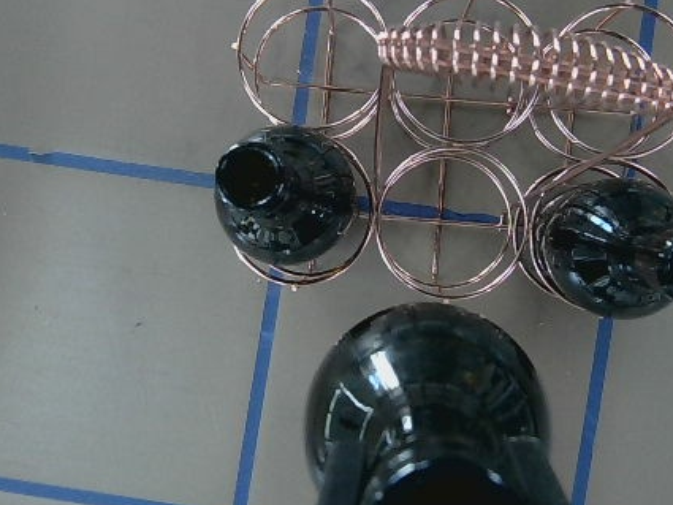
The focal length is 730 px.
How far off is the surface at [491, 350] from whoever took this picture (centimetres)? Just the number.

20.0

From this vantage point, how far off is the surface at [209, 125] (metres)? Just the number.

0.532

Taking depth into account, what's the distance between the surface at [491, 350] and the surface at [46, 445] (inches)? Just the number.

17.7

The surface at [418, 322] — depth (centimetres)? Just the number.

20.6

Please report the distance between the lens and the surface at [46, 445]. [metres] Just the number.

0.554

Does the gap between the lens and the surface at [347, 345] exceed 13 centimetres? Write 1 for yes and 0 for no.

1

